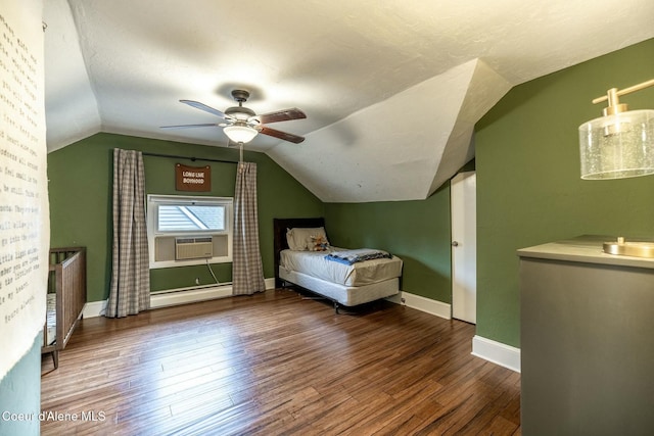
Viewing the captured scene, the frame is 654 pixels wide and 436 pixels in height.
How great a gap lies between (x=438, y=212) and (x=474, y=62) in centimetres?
197

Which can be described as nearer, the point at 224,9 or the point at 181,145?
the point at 224,9

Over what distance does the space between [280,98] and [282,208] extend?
2.72 metres

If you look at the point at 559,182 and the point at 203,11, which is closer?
the point at 203,11

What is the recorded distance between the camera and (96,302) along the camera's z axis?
369 cm

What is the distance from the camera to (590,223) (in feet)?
6.70

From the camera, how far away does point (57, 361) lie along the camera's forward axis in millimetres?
2424

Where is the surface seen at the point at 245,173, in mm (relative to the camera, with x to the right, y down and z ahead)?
(-1337, -740, 4699)

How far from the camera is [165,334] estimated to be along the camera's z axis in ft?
10.3

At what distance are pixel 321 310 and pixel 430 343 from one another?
150 cm

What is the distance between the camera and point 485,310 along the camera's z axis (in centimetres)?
259

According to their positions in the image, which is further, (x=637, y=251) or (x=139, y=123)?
(x=139, y=123)

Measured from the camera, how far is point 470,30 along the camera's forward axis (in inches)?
68.0

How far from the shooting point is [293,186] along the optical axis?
535 centimetres

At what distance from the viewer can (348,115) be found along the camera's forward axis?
3.19 m

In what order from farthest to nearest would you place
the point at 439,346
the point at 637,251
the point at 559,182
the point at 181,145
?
the point at 181,145 > the point at 439,346 > the point at 559,182 > the point at 637,251

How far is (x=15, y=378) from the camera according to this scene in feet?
2.52

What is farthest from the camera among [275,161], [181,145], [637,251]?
[275,161]

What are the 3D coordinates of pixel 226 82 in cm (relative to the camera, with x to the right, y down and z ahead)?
(-84, -114, 239)

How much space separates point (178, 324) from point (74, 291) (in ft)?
3.56

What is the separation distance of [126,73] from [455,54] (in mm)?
2472

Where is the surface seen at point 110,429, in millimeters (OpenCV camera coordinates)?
(-1313, 1285, 1734)

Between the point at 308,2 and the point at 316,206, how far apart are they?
4258mm
